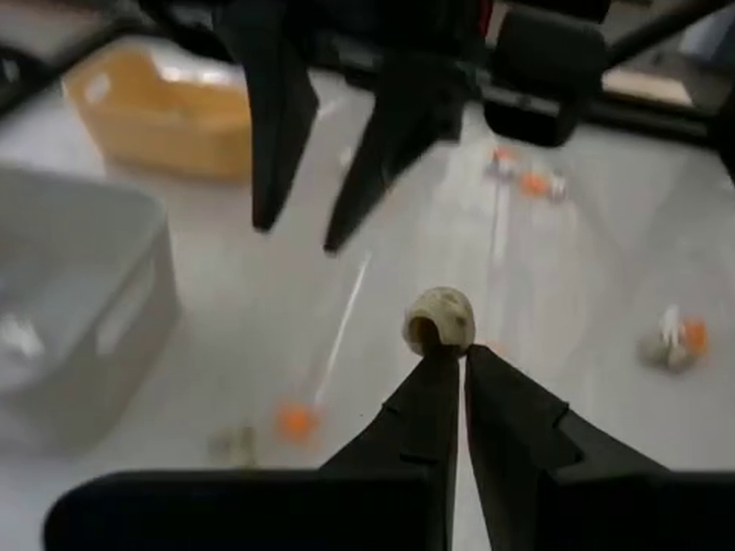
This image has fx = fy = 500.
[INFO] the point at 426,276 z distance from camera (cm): 38
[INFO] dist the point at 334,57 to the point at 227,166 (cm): 24
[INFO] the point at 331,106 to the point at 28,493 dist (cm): 42
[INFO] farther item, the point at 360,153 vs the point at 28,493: point at 28,493
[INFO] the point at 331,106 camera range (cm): 54
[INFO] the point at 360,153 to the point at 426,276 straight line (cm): 21
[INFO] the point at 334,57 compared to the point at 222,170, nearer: point at 334,57
